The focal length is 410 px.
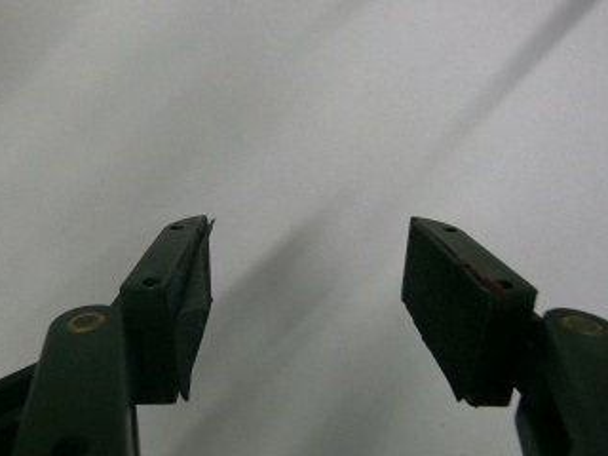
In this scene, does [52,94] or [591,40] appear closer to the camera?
[52,94]

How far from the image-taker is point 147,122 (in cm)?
13.5

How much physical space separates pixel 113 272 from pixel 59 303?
21 mm

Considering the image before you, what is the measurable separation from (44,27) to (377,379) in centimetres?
16.4

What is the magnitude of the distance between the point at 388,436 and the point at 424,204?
0.081 meters

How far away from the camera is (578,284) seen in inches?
6.01

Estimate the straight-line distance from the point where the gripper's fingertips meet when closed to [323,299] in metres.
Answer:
0.033

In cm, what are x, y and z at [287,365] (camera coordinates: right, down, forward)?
(-0.6, 4.7, 14.0)

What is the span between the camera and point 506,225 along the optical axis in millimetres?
149

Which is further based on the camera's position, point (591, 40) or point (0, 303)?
point (591, 40)

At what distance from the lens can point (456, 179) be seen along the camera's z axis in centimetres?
14.7

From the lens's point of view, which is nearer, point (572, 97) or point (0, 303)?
point (0, 303)

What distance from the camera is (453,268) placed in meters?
0.084

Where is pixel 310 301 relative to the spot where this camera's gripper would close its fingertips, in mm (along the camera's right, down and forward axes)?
(2, 17, 28)

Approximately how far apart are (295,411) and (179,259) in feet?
0.287

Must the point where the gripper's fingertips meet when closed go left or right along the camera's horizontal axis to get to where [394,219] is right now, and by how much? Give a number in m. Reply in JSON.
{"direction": "right", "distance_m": 0.030}

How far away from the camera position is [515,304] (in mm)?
72

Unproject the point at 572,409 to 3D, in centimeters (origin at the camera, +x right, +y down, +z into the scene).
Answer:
(3.5, 2.4, 5.7)

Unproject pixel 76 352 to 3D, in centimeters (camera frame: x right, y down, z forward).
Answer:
(-3.4, 1.8, 5.8)

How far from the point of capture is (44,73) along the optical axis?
13.1cm

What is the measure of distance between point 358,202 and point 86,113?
9.7cm

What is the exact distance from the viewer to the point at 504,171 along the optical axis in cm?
14.9

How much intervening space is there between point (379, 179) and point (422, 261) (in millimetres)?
54

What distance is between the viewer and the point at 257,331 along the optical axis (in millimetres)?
139

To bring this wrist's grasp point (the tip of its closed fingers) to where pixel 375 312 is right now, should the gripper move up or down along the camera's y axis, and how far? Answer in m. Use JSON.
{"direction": "down", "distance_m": 0.021}
